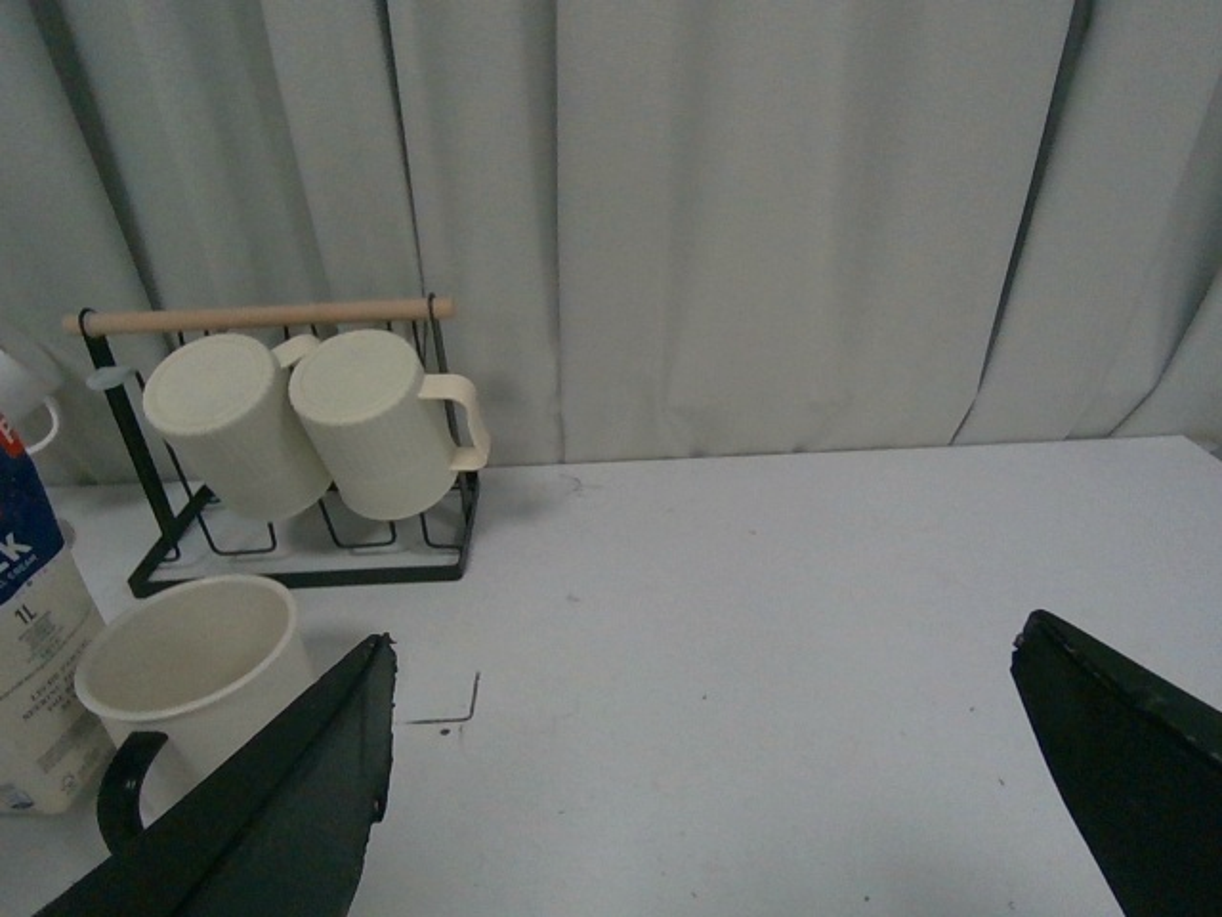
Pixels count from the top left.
(1) is the cup near [367, 402] over 8 inches wide
(yes/no)
Solution: No.
